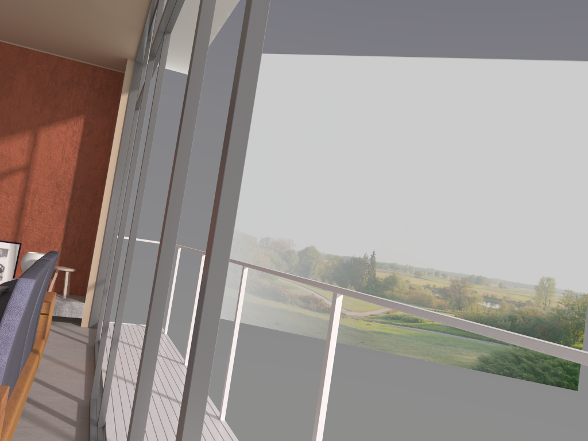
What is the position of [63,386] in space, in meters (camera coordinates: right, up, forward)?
(-1.66, -1.19, 3.66)

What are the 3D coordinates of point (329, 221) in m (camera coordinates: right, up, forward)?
(1.56, -0.04, 22.52)

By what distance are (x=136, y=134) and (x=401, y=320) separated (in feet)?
62.9

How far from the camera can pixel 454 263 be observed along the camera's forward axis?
2077 centimetres

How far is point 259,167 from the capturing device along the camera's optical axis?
78.1ft

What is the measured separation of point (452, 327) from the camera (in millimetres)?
20540

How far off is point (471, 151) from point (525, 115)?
2.51 meters

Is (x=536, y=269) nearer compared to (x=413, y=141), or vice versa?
(x=536, y=269)

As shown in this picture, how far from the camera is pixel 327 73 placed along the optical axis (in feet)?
76.4

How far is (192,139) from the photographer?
136 cm

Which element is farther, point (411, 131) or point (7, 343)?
point (411, 131)

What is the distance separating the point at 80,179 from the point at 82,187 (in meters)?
0.10

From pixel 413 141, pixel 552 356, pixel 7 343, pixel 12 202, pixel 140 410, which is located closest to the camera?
pixel 140 410

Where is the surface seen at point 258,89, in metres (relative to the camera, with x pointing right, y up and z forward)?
(-1.71, 6.22, 24.25)

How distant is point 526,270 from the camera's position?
1994cm

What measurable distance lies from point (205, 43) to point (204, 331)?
0.81 meters

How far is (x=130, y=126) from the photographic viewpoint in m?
5.98

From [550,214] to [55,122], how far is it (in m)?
18.8

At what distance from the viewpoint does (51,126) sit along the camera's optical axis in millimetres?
6216

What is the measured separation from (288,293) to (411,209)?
6.51 meters

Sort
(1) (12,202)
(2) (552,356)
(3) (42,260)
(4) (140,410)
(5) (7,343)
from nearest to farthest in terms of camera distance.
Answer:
1. (4) (140,410)
2. (5) (7,343)
3. (3) (42,260)
4. (1) (12,202)
5. (2) (552,356)

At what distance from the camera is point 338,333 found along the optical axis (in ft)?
71.8

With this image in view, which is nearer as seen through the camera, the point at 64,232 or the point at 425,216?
the point at 64,232
